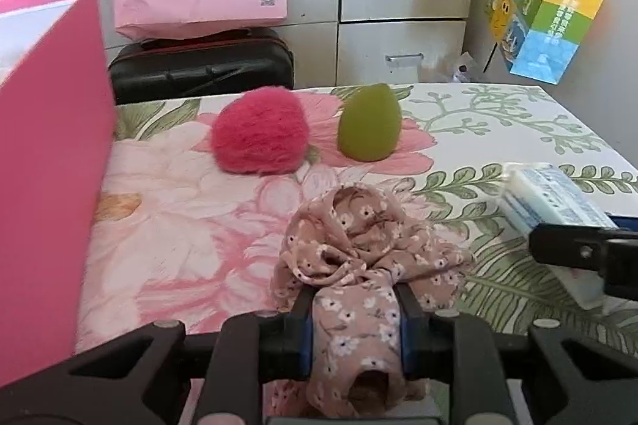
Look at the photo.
Operator: I want a half-size crop that excludes the part of the black suitcase at (204,65). Which half do I discard, left or right?
Robot: Left.
Operator: If you read the photo like a line of Hebrew text, does the black suitcase at (204,65) come after or before the middle?
Robot: After.
Operator: If the arm swaps the places of the green egg-shaped sponge and the fuzzy red ball, which way does the green egg-shaped sponge travel in the image, left or right?
Robot: Left.
Operator: If the fuzzy red ball were pushed sideways until it fit snugly against the green egg-shaped sponge, which way would it travel in the photo, right or left?
Robot: Right.
Operator: Say the colourful paper bag at (546,16) is blown rightward. Does it drift toward the edge or the middle of the image?
Robot: The edge.
